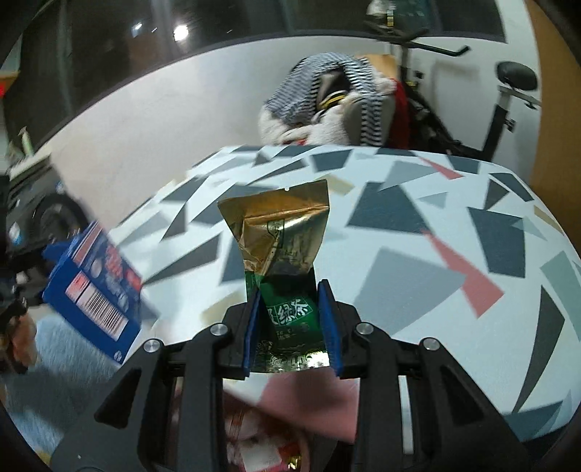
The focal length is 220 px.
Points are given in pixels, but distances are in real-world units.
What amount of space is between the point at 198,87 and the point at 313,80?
0.617 meters

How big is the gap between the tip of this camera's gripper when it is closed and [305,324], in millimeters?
26

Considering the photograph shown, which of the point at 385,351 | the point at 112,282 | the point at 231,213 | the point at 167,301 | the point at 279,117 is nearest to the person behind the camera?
the point at 385,351

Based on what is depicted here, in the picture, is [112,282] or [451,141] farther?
[451,141]

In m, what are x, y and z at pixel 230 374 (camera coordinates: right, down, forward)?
(-0.021, 0.049, 0.063)

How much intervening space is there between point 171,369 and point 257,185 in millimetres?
411

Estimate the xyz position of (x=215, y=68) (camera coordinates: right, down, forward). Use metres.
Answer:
(-0.398, -0.862, 0.888)

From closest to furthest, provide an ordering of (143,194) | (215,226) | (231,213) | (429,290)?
1. (231,213)
2. (429,290)
3. (215,226)
4. (143,194)

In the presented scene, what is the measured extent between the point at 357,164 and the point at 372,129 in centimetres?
36.0

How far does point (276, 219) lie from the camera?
10.5cm

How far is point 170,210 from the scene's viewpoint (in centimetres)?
43.6

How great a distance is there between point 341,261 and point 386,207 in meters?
0.125

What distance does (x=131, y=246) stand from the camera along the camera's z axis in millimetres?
354

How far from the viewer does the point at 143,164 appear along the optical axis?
3.342 ft

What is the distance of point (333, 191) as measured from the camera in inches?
14.53

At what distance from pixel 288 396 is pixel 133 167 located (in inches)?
52.59

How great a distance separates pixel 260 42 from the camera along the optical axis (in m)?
0.877

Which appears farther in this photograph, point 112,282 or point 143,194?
point 143,194

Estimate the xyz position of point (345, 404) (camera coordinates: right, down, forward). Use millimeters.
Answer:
(40, 126, 124)

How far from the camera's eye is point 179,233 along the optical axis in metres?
0.353

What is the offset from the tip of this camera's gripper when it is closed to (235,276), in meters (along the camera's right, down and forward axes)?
(-0.065, 0.015, 0.122)

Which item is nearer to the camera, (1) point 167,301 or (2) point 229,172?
(1) point 167,301

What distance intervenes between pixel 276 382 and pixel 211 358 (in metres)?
0.119

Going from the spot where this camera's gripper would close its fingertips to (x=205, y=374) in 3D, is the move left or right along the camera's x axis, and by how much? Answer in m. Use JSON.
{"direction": "left", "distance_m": 0.027}

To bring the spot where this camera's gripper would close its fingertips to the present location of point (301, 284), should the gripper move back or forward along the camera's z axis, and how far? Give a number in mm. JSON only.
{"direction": "back", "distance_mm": 22}

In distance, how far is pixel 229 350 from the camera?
69 millimetres

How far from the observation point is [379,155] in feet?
1.573
